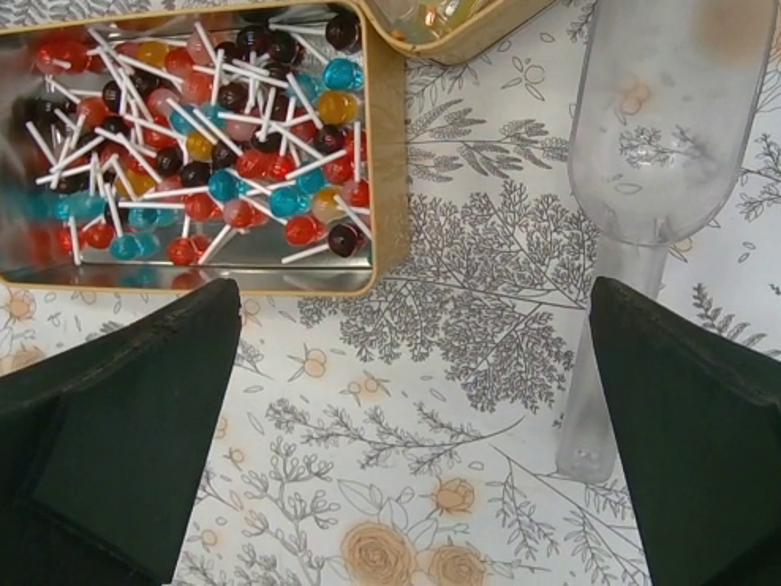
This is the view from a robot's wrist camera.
the scoop located at (685, 8) lateral side: Right.
end effector tip to the box located at (0, 56) distance: 257mm.
fingertip distance (the floral cloth located at (386, 439)): 182mm.
